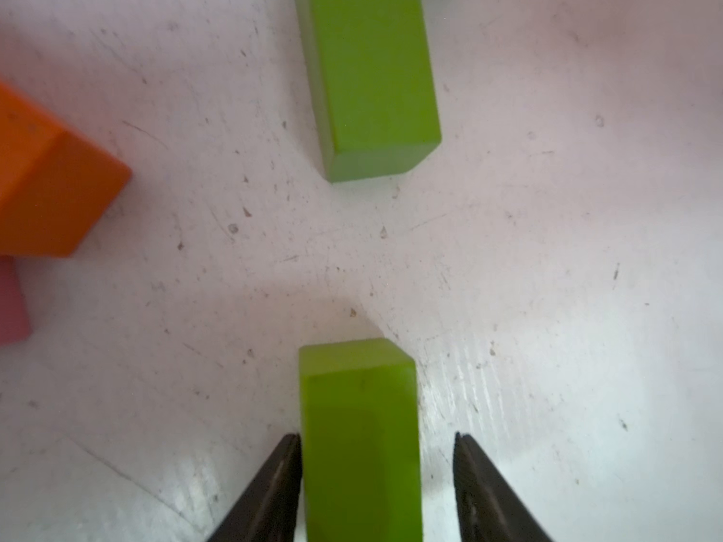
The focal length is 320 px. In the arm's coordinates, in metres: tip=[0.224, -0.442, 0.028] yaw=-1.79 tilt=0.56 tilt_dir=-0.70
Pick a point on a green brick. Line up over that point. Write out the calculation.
Green brick: pixel (358, 388)
Going straight down, the gripper lands at: (374, 452)
Offset right in the image ≈ -0.008 m
Offset up in the image ≈ 0.023 m
Image right, in the arm's axes = (cos(yaw), sin(yaw)) = (cos(-1.79), sin(-1.79)) = (-0.217, -0.976)
Image up, in the arm's axes = (-sin(yaw), cos(yaw)) = (0.976, -0.217)
Move = offset right · image right + offset up · image up = -0.008 · (-0.217, -0.976) + 0.023 · (0.976, -0.217) = (0.024, 0.003) m
New position = tip + move = (0.224, -0.442) + (0.024, 0.003) = (0.248, -0.439) m
Length of the move = √(0.024² + 0.003²) = 0.024 m
Lined up before moving (within 0.02 m)? 0.024 ≥ 0.02, so no
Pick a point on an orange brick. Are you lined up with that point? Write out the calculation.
Orange brick: pixel (16, 185)
Going straight down, the gripper lands at: (374, 452)
Offset right in the image ≈ -0.076 m
Offset up in the image ≈ 0.065 m
Image right, in the arm's axes = (cos(yaw), sin(yaw)) = (cos(-1.79), sin(-1.79)) = (-0.217, -0.976)
Image up, in the arm's axes = (-sin(yaw), cos(yaw)) = (0.976, -0.217)
Move = offset right · image right + offset up · image up = -0.076 · (-0.217, -0.976) + 0.065 · (0.976, -0.217) = (0.080, 0.060) m
New position = tip + move = (0.224, -0.442) + (0.080, 0.060) = (0.304, -0.382) m
Length of the move = √(0.080² + 0.060²) = 0.100 m
Lined up (within 0.02 m)? 0.100 ≥ 0.02, so no
